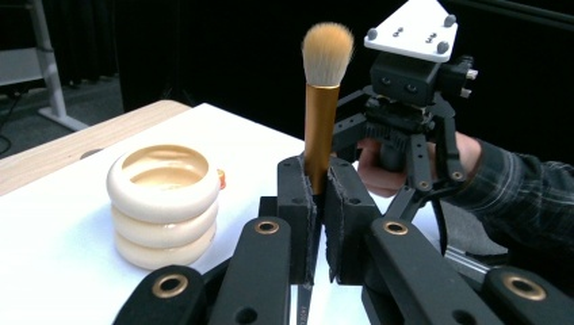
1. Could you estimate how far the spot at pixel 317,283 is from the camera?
Somewhere near 0.32 meters.
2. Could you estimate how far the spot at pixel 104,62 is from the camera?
Somewhere near 2.26 meters.
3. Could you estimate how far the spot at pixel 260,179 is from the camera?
Somewhere near 0.46 meters.
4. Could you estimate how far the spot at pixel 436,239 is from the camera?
Somewhere near 0.42 meters.
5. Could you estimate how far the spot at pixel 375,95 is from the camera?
Somewhere near 0.24 meters.
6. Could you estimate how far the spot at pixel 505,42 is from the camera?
Somewhere near 0.84 meters.
